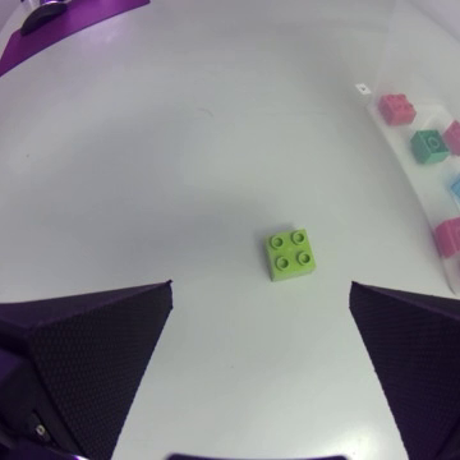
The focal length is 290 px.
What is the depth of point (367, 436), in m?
0.169
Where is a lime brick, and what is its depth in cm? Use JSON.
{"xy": [293, 256], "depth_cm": 20.9}
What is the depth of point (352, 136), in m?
0.284
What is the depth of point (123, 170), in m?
0.252
